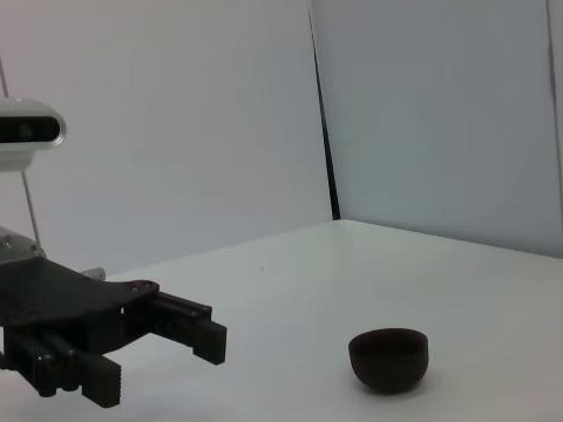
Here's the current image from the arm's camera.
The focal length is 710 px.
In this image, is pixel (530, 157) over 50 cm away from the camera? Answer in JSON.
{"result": true}
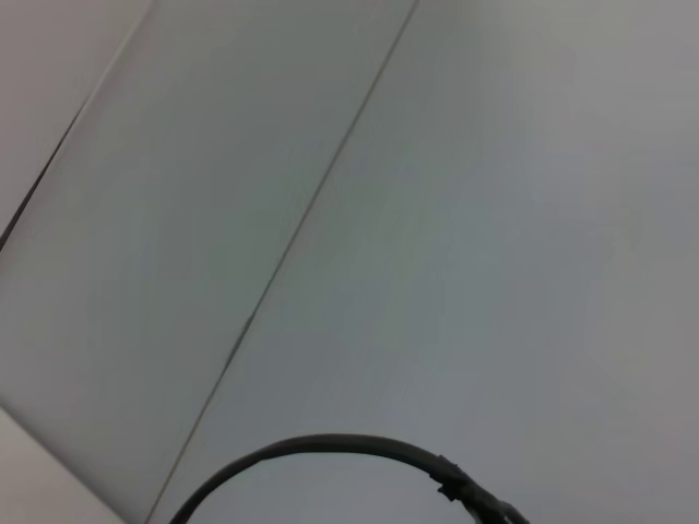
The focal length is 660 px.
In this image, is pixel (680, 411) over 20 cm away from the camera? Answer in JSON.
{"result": true}
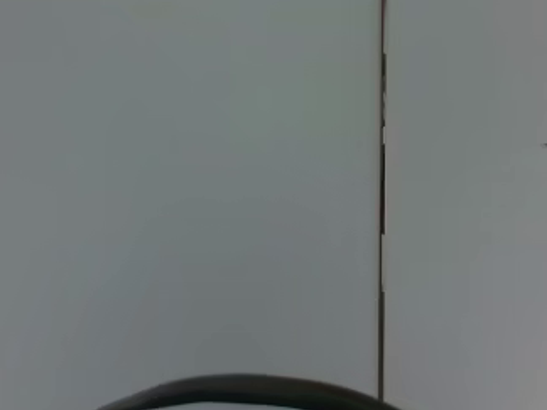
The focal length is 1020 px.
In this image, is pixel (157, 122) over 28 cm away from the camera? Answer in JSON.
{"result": true}
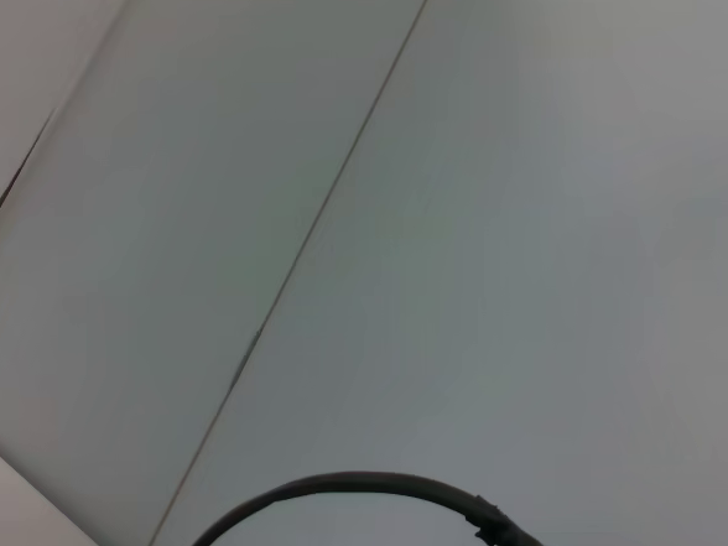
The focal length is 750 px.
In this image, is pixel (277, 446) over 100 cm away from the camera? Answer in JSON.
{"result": false}
